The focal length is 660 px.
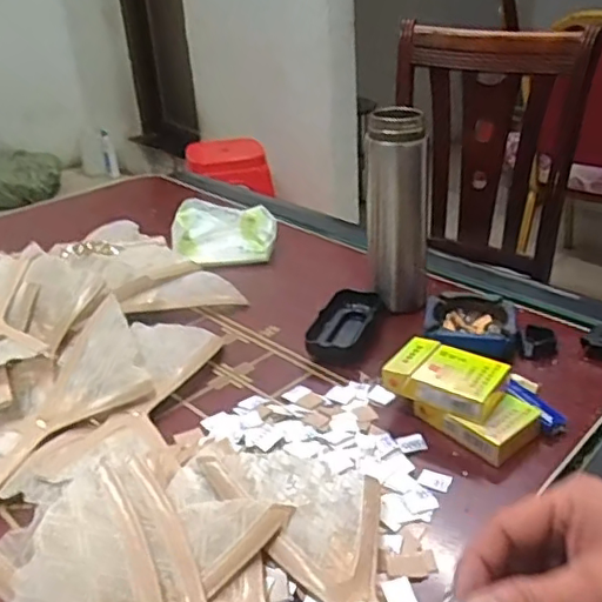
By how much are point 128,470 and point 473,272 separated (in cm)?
48.1

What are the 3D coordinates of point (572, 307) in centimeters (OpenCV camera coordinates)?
(29.3, 0.7, 68.4)

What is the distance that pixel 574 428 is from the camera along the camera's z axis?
20.57 inches

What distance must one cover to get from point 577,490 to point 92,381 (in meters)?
0.415

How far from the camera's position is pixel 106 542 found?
397 mm

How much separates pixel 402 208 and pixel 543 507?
406 millimetres

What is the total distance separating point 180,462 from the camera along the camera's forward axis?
510 millimetres

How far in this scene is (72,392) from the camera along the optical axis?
58.1cm

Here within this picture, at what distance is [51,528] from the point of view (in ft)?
1.306

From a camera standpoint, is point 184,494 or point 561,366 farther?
point 561,366

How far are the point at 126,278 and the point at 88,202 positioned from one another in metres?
0.445

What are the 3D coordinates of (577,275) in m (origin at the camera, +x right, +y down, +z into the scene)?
(1.059, -0.096, 2.414)

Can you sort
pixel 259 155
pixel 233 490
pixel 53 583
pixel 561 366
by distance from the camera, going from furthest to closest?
1. pixel 259 155
2. pixel 561 366
3. pixel 233 490
4. pixel 53 583

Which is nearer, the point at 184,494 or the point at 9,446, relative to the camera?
the point at 184,494

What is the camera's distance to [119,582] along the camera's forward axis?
38.5 cm

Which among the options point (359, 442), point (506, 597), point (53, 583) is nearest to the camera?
point (506, 597)

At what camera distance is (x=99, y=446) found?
52.4cm

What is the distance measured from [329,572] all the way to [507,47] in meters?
1.139

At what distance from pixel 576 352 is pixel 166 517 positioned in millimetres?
408

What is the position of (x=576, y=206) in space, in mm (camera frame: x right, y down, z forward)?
(1053, -361, 2404)

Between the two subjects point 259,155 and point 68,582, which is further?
point 259,155

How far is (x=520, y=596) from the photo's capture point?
0.907 feet

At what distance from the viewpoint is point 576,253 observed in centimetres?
253.8
